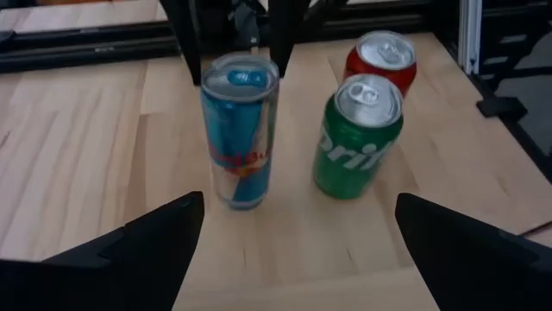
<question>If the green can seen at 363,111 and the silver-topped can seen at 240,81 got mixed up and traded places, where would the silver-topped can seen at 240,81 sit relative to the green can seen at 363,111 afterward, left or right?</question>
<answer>right</answer>
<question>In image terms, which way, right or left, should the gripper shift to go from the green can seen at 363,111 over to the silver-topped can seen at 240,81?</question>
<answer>left</answer>
